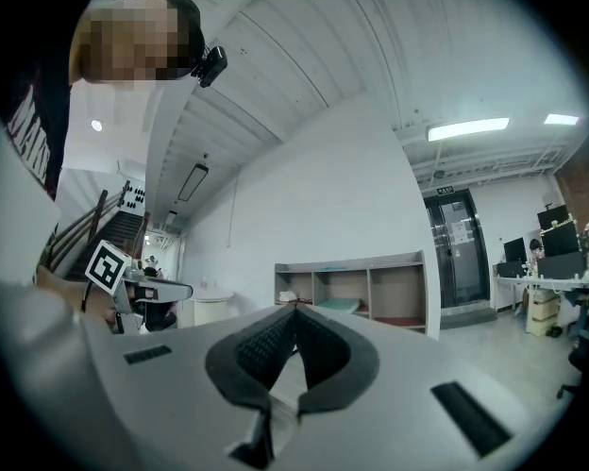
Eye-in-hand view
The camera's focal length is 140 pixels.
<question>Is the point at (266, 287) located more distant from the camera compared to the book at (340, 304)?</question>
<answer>yep</answer>
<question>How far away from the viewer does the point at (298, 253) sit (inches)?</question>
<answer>around 41.1 inches</answer>
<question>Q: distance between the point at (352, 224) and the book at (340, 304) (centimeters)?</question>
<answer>around 47.2 centimeters</answer>
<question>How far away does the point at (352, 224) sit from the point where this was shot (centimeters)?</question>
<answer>around 83.7 centimeters</answer>
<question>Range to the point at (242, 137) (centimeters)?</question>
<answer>around 155.1 centimeters</answer>
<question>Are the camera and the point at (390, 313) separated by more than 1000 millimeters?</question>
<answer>nope</answer>
